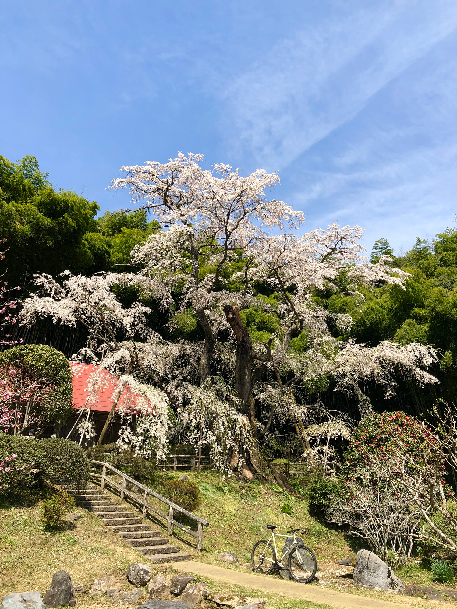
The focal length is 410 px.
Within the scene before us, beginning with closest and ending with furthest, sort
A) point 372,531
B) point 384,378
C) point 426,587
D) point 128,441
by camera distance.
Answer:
point 426,587 < point 372,531 < point 128,441 < point 384,378

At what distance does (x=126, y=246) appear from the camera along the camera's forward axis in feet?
52.1

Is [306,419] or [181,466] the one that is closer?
[181,466]

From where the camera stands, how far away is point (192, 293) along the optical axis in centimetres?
1266

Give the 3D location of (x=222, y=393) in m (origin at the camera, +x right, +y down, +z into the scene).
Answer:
(-0.19, 2.73, 12.45)

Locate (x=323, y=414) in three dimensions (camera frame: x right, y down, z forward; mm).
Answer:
(3204, 3717, 13742)

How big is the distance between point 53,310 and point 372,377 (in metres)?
10.2

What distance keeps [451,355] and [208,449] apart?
797 cm

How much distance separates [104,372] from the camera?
11227 millimetres

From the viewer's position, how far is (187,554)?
8.13 m

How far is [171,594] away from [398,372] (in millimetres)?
10663

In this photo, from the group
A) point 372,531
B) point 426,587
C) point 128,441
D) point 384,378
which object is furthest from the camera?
point 384,378

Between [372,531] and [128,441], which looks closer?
[372,531]

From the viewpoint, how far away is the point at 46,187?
1567cm

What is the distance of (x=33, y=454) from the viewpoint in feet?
26.2

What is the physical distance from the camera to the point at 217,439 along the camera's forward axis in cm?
1201

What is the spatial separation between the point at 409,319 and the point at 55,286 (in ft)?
37.3

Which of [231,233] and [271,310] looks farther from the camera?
[271,310]

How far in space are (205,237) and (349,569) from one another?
9734 millimetres

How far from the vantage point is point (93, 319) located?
12.1m

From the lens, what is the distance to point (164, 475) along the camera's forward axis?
1113 centimetres

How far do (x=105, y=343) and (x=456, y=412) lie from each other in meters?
9.07

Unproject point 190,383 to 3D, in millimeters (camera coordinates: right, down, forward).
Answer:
(-1357, 2840, 14727)
